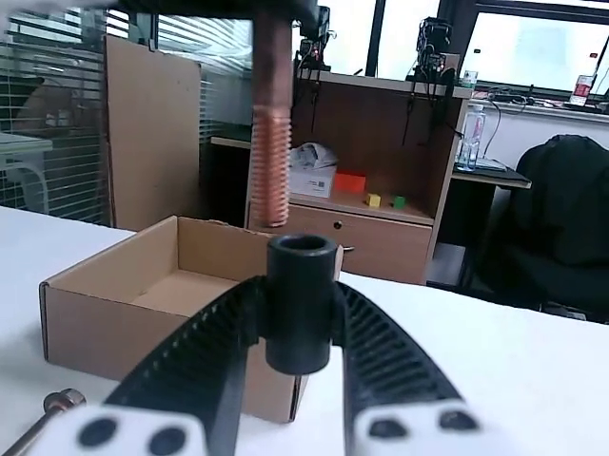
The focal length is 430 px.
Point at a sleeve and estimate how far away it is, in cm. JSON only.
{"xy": [301, 314], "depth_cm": 12.2}
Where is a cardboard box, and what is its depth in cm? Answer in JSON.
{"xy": [123, 328], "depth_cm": 23.6}
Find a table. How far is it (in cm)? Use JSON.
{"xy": [542, 379], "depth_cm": 31.4}
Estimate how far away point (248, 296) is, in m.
0.121
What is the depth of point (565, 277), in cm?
154.8
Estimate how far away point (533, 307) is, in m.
1.563
